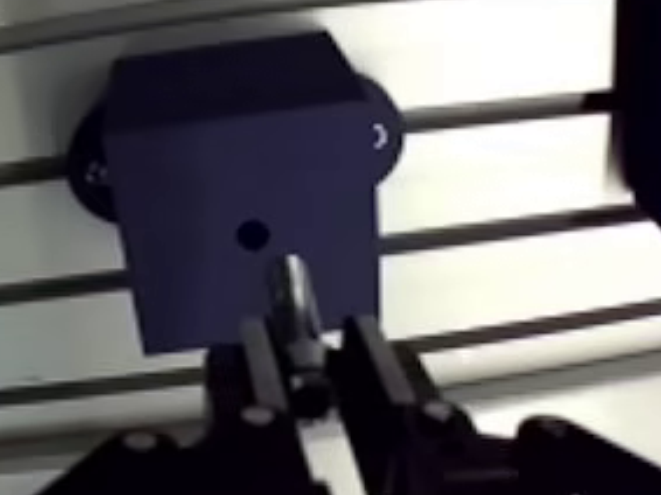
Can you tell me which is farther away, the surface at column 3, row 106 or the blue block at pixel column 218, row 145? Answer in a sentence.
For the surface at column 3, row 106 versus the blue block at pixel column 218, row 145, the deeper object is the surface at column 3, row 106.
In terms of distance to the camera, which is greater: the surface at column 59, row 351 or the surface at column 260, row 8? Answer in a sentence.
Of the surface at column 59, row 351 and the surface at column 260, row 8, the more remote from the camera is the surface at column 59, row 351.
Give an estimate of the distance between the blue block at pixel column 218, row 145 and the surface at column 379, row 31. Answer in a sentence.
The estimated distance from the surface at column 379, row 31 to the blue block at pixel column 218, row 145 is 9.3cm.
